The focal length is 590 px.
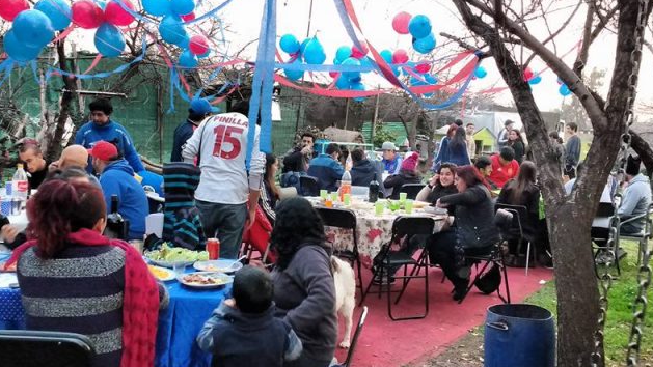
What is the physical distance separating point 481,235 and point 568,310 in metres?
2.57

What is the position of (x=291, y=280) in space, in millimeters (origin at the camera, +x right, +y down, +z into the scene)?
(-166, 457, 2760)

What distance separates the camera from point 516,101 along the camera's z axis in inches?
131

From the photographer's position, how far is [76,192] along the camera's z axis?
2.10m

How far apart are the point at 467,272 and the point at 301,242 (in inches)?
136

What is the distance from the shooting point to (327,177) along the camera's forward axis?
7879mm

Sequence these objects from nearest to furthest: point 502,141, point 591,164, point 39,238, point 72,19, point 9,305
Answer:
1. point 39,238
2. point 9,305
3. point 591,164
4. point 72,19
5. point 502,141

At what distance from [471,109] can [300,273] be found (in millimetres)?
20522

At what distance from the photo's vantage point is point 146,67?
11096 mm

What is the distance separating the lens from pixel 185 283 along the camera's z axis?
9.14 ft

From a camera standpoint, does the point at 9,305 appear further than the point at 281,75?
No

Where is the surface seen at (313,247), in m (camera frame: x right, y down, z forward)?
(-0.06, 0.30, 2.77)

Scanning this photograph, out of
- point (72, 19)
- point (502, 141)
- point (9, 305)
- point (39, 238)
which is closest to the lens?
point (39, 238)

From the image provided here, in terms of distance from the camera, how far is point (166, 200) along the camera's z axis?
156 inches

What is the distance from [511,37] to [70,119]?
7.34 m

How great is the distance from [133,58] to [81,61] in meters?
3.29

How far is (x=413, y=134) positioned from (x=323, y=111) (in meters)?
3.65

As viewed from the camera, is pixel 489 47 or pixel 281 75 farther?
pixel 281 75

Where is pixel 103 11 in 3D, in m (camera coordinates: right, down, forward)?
(-2.06, -1.58, 5.40)

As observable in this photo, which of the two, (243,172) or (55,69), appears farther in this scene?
(55,69)

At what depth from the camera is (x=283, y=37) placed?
784 centimetres

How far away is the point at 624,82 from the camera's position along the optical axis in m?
2.99

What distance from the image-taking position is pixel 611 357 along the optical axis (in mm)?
4363
